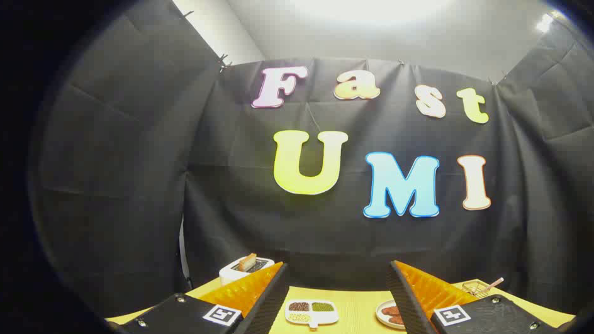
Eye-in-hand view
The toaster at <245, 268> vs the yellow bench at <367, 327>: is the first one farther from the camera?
yes
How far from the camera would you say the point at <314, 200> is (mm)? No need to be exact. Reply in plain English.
I'd say 757 mm.
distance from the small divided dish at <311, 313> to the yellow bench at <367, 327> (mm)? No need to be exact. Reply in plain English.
It's about 164 mm.
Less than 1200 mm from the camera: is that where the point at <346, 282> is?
yes
